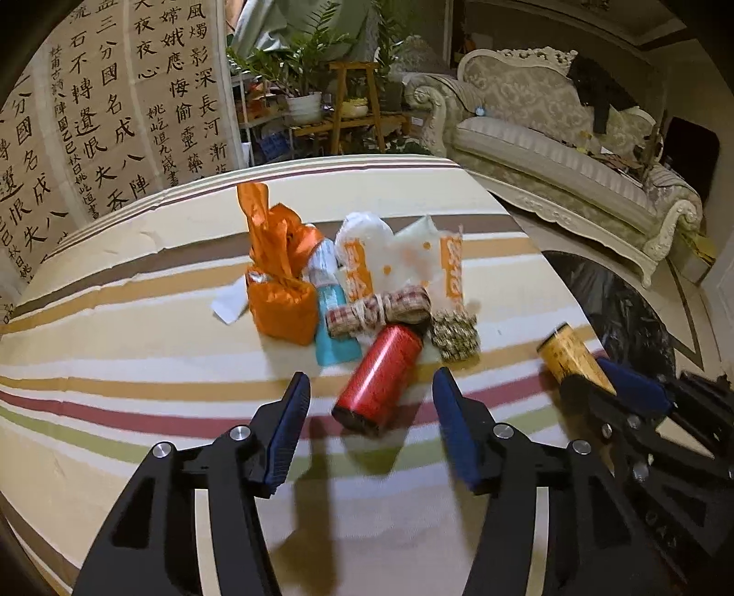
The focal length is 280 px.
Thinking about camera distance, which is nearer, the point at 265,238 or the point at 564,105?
the point at 265,238

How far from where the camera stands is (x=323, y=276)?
0.564 ft

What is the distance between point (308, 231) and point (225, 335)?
83 millimetres

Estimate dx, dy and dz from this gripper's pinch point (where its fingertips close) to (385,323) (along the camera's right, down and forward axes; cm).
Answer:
(0.7, -2.7, 0.4)

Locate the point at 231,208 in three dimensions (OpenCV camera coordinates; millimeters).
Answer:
(-145, -104, 255)

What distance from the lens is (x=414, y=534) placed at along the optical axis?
0.089 metres

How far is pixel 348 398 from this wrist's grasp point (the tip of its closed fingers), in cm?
2.1

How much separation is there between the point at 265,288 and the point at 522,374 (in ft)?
0.471

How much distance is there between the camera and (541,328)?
157 millimetres

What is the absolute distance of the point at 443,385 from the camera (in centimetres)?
10.6

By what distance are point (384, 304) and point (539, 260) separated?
15.5cm

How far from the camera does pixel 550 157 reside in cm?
105.1

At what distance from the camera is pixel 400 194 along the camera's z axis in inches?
10.48

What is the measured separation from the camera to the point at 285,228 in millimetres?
149

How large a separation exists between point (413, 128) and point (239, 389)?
9.178ft

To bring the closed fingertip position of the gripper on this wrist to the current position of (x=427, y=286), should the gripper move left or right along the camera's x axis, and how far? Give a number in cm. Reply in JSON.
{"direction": "right", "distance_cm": 3.3}

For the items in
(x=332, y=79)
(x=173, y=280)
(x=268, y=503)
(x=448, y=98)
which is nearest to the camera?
(x=268, y=503)

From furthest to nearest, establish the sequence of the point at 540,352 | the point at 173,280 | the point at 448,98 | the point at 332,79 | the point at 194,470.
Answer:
the point at 448,98, the point at 332,79, the point at 173,280, the point at 540,352, the point at 194,470

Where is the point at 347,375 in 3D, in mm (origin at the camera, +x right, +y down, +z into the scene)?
(-12, 34, 140)

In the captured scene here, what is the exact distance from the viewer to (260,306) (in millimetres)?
132

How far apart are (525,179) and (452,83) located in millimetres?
677

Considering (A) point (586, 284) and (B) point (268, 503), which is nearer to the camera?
(B) point (268, 503)

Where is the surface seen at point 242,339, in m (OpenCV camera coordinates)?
(-0.075, 0.019, 0.154)

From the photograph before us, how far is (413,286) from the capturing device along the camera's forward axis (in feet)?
0.483

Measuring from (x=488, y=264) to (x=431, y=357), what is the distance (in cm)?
9.5

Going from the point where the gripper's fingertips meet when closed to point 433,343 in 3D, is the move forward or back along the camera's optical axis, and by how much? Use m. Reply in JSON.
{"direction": "forward", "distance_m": 0.020}

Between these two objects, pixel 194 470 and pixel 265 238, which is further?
pixel 265 238
